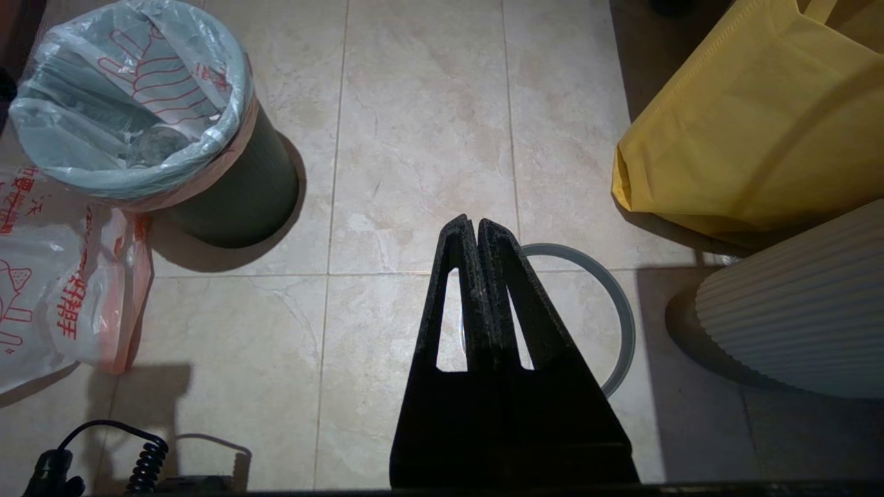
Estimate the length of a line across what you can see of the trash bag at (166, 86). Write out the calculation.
Physical span ≈ 26.5 cm
Edge pixels: (23, 145), (244, 55)
Apparent span = sqrt((244 - 23)^2 + (145 - 55)^2) = 239 px
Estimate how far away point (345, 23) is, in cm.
83.6
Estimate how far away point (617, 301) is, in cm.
68.1
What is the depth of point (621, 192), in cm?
71.3
